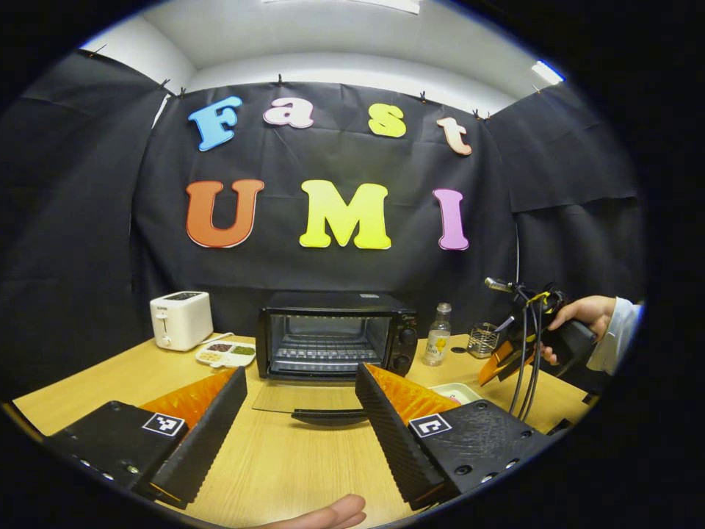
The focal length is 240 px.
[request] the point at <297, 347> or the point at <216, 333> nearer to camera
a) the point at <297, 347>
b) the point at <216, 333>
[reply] a
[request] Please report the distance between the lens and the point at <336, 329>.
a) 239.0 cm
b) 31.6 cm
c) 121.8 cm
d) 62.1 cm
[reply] d
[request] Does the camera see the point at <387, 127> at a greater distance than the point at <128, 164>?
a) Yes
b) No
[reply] a
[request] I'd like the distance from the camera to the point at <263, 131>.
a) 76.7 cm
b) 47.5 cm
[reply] a
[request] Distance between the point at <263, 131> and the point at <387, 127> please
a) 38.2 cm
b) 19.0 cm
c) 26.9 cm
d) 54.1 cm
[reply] d
